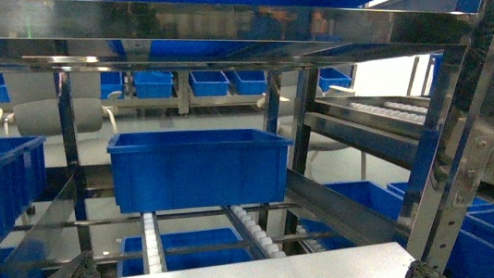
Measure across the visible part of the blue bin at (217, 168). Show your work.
Real span: about 42.4 cm
Opposite edges: (113, 173), (285, 165)
Apparent span = sqrt((285 - 113)^2 + (173 - 165)^2) = 172 px
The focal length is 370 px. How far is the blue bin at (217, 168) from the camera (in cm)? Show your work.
Distance from the camera = focal length * real span / apparent span = 370 * 42.4 / 172 = 91.2 cm
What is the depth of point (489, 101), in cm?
52.9
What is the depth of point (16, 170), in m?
0.844
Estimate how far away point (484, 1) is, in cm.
46.3
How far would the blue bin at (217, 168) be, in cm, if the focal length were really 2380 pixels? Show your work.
Distance from the camera = focal length * real span / apparent span = 2380 * 42.4 / 172 = 586.7 cm
